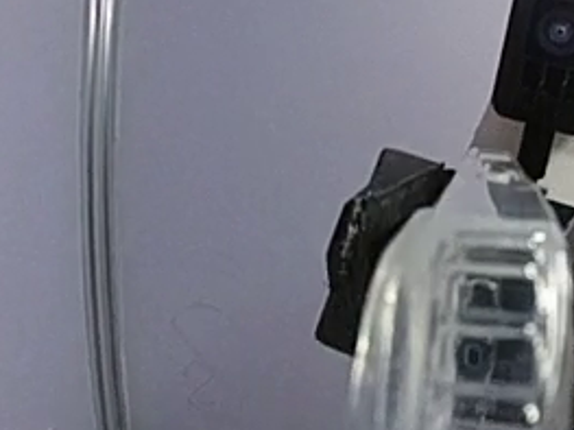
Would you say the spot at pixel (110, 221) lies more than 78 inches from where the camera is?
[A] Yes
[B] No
[B]
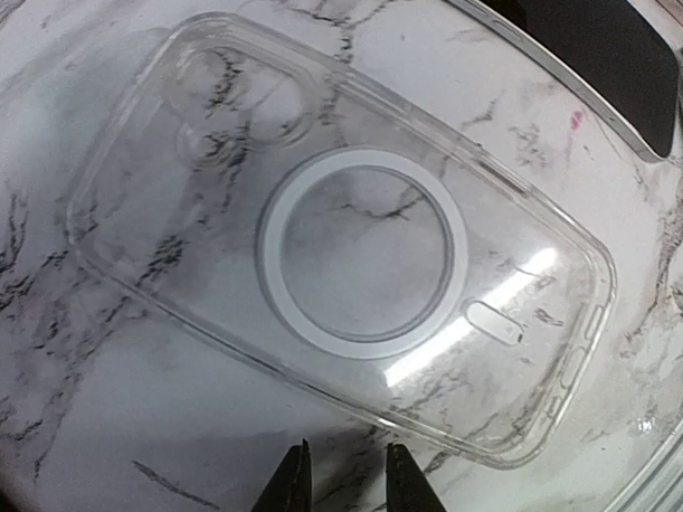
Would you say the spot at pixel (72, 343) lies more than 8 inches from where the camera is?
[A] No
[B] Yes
[A]
